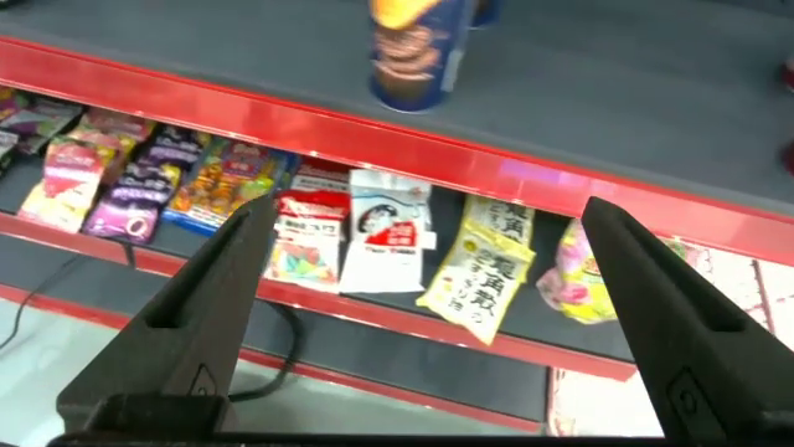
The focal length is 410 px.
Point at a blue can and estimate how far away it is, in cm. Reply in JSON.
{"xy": [419, 26], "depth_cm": 25.2}
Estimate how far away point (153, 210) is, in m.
0.698
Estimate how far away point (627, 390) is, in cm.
104.2
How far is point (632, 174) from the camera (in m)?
0.302
